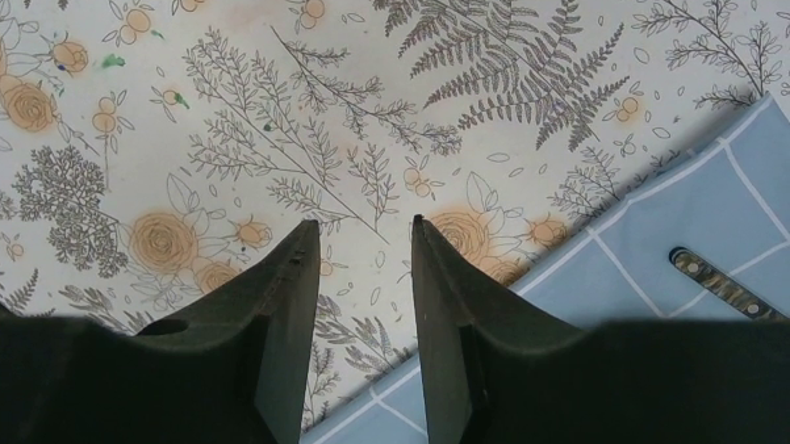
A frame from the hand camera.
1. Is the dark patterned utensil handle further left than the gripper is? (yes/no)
No
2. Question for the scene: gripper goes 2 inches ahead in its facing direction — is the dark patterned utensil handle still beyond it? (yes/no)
Yes
